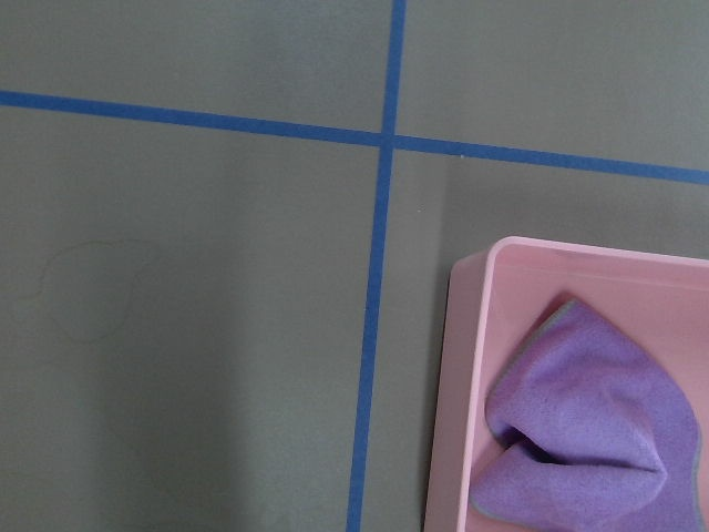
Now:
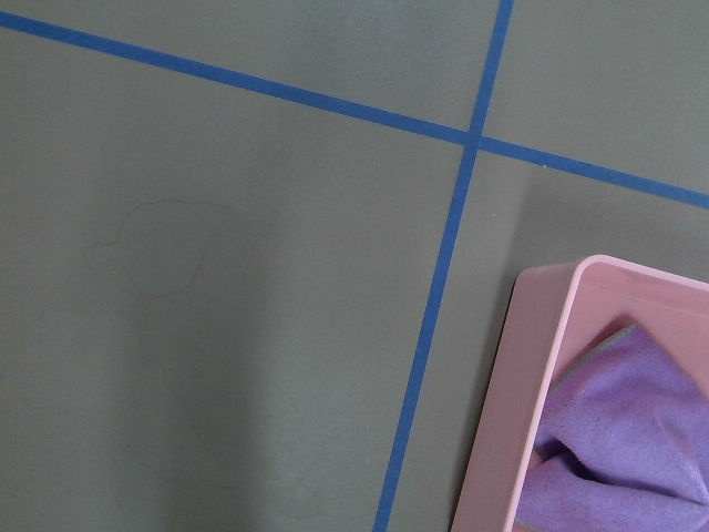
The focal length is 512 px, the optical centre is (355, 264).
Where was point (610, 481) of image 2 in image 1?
[568, 461]
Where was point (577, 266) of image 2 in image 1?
[489, 252]
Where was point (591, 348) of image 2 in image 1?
[535, 330]
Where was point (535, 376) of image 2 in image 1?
[469, 367]
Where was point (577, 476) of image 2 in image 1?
[536, 460]
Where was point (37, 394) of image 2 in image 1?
out of view
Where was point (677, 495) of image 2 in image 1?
[631, 466]
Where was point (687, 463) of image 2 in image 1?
[636, 432]
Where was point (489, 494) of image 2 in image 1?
[445, 493]
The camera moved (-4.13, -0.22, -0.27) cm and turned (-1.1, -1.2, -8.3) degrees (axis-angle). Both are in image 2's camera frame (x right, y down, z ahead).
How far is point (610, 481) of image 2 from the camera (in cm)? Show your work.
In image 1: (568, 461)
Lens distortion: small
With the camera's turn undone = (568, 461) rotated by (1.1, 1.2, 8.3) degrees = (549, 481)
Shift in x = 549 - 610 = -61 px
Pixels from centre = 549 - 355 = 194 px
Depth = (focal length × move right - pixels from centre × move ahead) / shift = (512 × (-4.13) - 194 × (-0.27)) / (-61) = (-2114.56 - (-52.38)) / (-61) = -2062.18 / (-61) = 33.8 cm
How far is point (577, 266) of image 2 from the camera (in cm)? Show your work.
In image 1: (489, 252)
Lens distortion: small
With the camera's turn undone = (489, 252) rotated by (1.1, 1.2, 8.3) degrees = (502, 262)
Shift in x = 502 - 577 = -75 px
Pixels from centre = 502 - 355 = 147 px
Depth = (focal length × move right - pixels from centre × move ahead) / shift = (512 × (-4.13) - 147 × (-0.27)) / (-75) = (-2114.56 - (-39.69)) / (-75) = -2074.87 / (-75) = 27.7 cm
